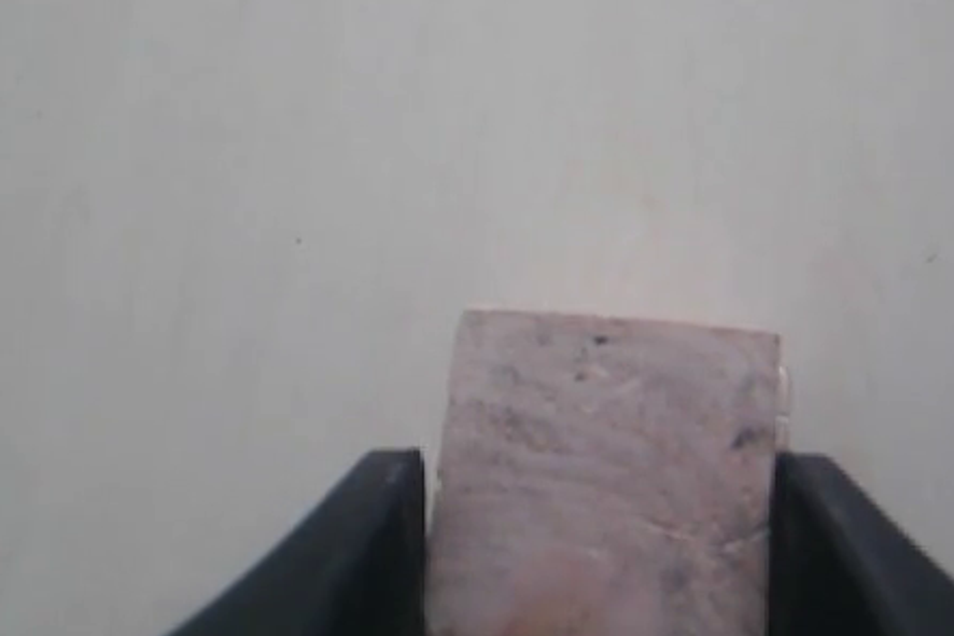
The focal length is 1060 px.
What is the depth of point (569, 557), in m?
0.092
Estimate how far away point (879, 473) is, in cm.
34.1
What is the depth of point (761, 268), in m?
0.358
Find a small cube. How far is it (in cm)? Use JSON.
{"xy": [597, 540], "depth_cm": 9.8}
